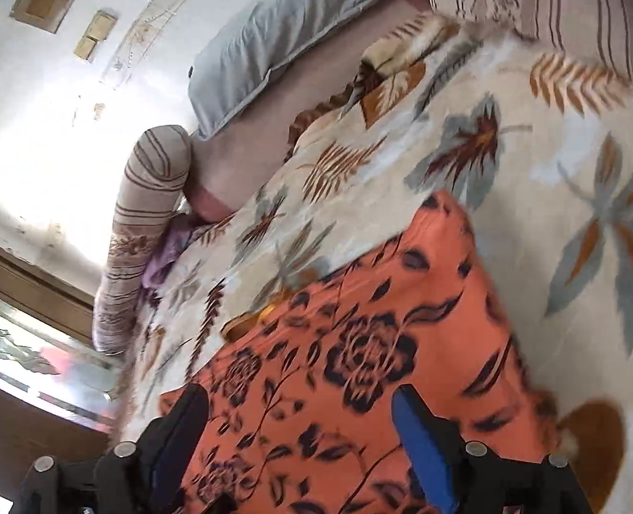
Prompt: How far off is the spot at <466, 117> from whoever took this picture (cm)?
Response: 29.8 centimeters from the camera.

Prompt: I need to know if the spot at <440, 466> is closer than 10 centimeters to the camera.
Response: Yes

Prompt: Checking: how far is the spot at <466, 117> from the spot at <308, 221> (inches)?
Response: I get 10.0 inches.

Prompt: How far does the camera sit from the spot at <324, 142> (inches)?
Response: About 20.8 inches from the camera.

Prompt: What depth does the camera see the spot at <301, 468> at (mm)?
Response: I'd estimate 181 millimeters.

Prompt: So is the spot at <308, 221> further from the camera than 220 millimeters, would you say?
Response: Yes

